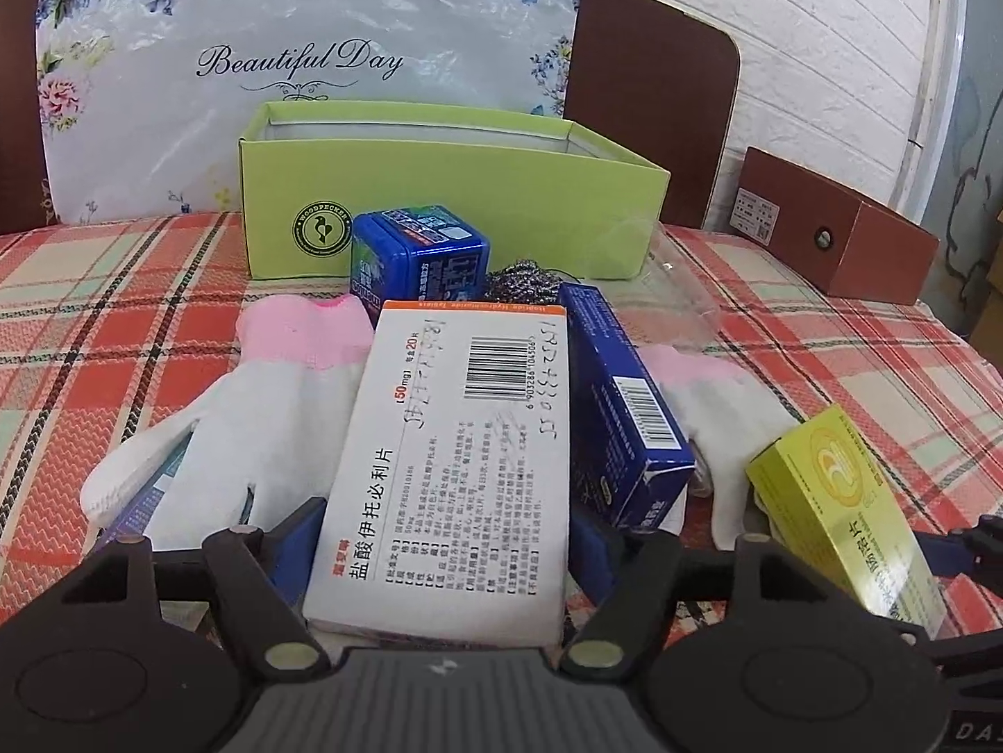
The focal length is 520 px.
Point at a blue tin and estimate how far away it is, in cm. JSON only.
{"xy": [422, 257], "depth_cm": 23.6}
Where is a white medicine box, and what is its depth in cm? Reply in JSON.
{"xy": [457, 465], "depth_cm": 13.7}
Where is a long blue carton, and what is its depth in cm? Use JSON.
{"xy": [623, 410], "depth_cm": 15.3}
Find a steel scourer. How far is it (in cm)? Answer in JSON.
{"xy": [519, 281], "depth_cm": 25.6}
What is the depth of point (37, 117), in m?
0.30
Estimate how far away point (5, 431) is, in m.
0.17
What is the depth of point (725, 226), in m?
0.57
